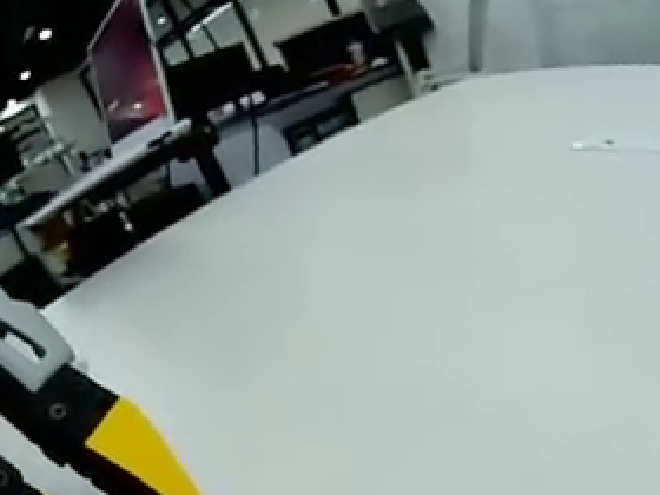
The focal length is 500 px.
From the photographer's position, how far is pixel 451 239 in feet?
1.034

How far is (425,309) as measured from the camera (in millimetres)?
248

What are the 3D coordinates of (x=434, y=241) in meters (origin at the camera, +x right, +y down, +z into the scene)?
(0.068, -0.005, 0.320)

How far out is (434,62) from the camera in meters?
2.350

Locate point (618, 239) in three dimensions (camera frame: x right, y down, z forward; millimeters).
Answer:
(166, -13, 252)

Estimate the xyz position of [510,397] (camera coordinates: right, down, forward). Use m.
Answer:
(0.069, 0.053, 0.173)

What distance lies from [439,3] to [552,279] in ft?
7.489

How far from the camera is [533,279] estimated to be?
24.1cm

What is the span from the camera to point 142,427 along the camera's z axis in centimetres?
13.1

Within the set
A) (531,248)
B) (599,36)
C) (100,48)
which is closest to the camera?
(531,248)

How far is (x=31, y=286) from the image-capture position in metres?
2.953

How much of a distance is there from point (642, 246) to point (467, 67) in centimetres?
218.8

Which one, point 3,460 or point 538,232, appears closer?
point 3,460

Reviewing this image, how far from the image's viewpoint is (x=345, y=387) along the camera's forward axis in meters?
0.210

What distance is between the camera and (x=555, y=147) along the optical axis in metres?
0.433

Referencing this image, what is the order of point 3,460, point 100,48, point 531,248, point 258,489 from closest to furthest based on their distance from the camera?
point 3,460 → point 258,489 → point 531,248 → point 100,48

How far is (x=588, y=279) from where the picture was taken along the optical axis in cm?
22.7

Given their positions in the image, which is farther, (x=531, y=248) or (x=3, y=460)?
(x=531, y=248)

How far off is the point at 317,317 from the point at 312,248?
0.108 metres

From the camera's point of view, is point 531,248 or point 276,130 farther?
point 276,130

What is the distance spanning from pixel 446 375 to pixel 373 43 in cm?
260.8

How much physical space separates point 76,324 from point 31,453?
7.82 inches

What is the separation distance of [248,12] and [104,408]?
413.5 centimetres
